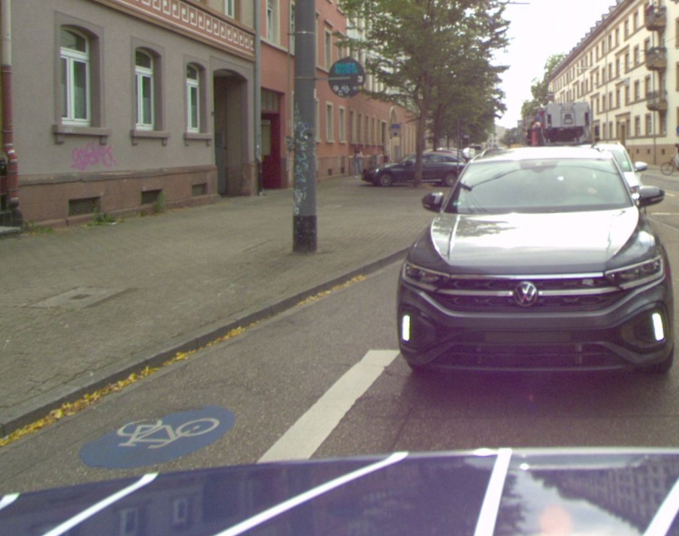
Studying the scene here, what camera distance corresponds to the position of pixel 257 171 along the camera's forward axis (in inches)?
782

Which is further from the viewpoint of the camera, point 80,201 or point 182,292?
point 80,201

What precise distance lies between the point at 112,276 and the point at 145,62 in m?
7.47

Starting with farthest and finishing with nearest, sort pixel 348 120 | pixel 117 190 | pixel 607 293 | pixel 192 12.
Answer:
pixel 348 120 > pixel 192 12 > pixel 117 190 > pixel 607 293

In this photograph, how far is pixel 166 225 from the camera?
43.7 ft

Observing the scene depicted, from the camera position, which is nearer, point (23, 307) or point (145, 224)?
point (23, 307)

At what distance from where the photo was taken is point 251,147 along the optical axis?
19.3 metres

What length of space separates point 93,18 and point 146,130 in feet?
9.37

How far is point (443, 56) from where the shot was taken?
75.7 ft

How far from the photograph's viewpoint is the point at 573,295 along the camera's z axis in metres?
3.15

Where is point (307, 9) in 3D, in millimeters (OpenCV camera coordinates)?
(-449, -3707, 8498)

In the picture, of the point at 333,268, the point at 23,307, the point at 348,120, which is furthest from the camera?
the point at 348,120

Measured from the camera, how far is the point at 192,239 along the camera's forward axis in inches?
449

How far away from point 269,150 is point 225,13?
615 centimetres

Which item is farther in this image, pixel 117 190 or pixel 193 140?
pixel 193 140

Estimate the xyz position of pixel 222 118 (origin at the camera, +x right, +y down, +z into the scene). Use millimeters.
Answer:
(-3370, -4649, 19416)

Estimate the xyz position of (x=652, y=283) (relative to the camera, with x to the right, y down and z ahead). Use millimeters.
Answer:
(1841, 135, 3235)

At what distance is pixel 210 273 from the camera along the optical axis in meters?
8.54

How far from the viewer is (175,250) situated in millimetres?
10135

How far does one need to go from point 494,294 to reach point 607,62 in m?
65.4

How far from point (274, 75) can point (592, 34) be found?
5642 centimetres

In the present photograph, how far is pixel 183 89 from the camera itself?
15178 mm

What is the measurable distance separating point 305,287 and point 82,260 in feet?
11.6
